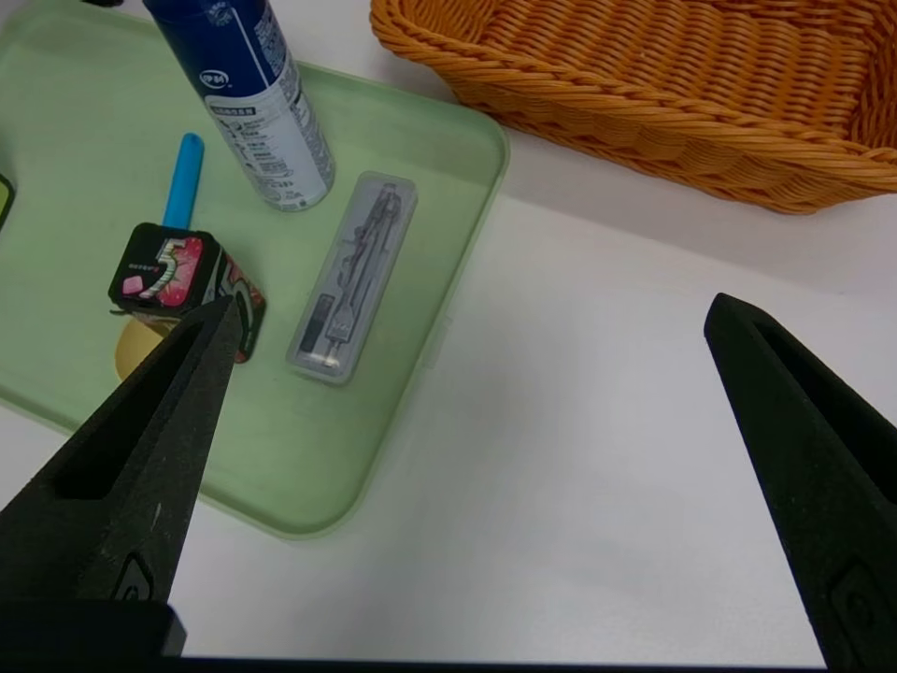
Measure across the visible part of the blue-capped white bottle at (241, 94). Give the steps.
Real size ≈ 4.6 cm
Edges: (210, 113), (295, 63)
Size in pixels = √((295 − 210)² + (113 − 63)²) = 99 px
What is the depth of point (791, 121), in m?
0.347
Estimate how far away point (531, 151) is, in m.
0.369
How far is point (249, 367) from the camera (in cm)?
33.7
